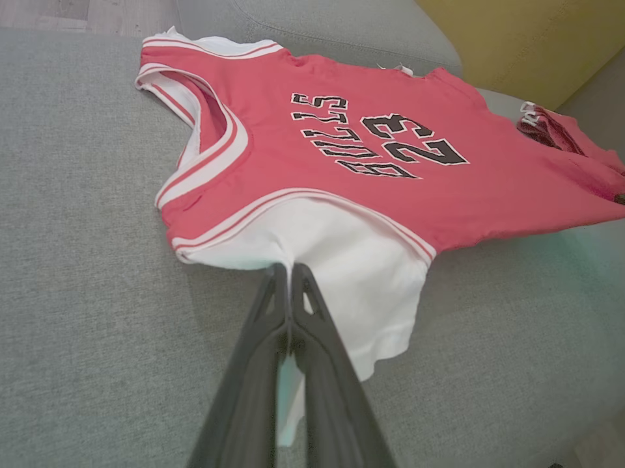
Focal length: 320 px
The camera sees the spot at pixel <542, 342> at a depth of 26.9cm.
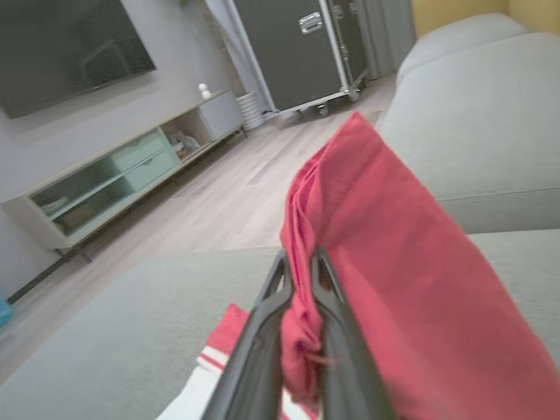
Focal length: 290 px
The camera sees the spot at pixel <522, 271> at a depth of 22.4cm.
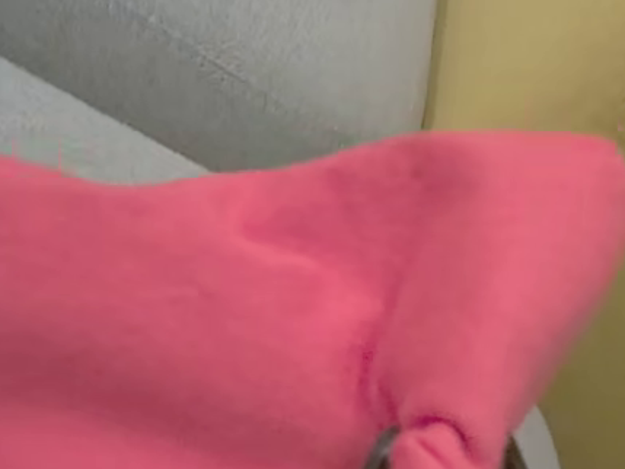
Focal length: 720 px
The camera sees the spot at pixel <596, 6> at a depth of 43.6cm.
